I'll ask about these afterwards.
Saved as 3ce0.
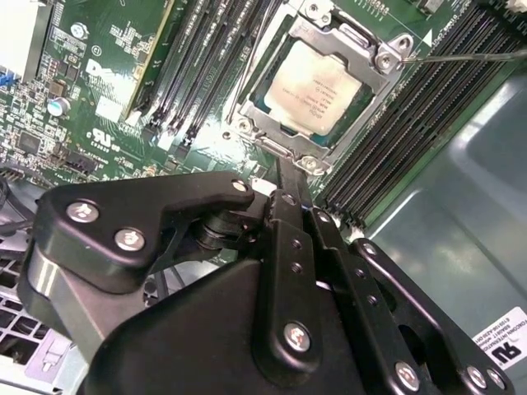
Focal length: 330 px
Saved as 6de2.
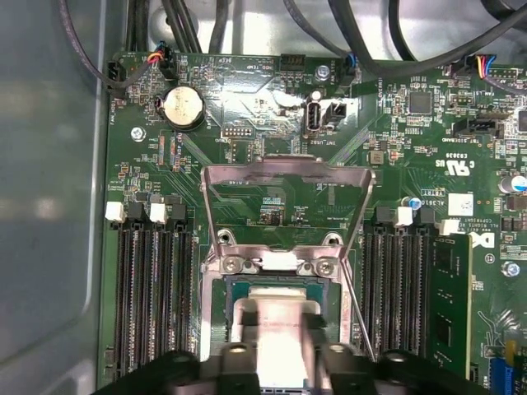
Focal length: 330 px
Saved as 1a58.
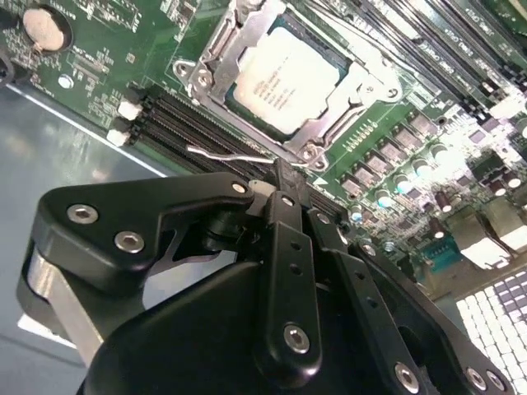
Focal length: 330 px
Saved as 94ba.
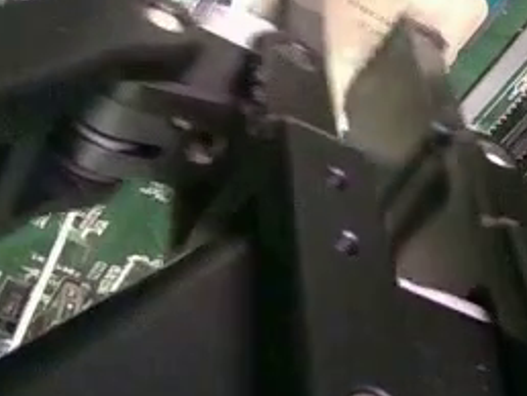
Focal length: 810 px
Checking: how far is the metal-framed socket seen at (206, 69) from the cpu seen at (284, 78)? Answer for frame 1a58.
1.6 inches
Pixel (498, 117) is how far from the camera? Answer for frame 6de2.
6.7 inches
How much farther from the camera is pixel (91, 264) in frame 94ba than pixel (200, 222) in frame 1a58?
4.0 inches
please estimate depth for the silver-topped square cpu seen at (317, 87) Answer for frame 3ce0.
7.0 inches
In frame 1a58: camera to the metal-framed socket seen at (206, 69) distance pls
6.5 inches
